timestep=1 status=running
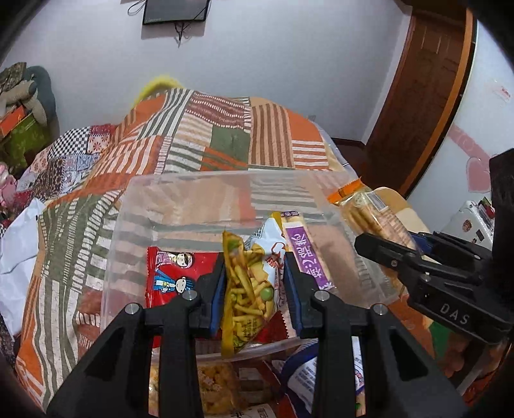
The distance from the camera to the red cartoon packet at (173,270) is 14.4cm.
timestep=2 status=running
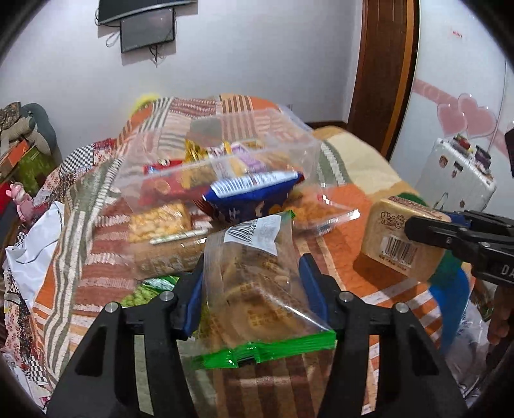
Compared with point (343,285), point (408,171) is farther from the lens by 86.5cm.
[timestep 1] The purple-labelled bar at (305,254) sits 19.0cm from the camera.
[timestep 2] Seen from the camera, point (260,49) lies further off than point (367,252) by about 111.5cm.
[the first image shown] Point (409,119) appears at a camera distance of 135.6cm.
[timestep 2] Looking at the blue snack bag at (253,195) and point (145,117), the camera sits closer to the blue snack bag at (253,195).
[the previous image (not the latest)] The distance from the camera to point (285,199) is 23.0cm.
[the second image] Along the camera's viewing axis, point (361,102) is 175.6cm out.
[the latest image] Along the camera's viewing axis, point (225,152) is 26.8cm out.
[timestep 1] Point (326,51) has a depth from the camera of 116.1cm.
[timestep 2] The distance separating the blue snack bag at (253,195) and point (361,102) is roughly 229.0cm.
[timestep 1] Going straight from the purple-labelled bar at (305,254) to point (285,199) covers 7.1cm.
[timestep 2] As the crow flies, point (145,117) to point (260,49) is 126.0cm.
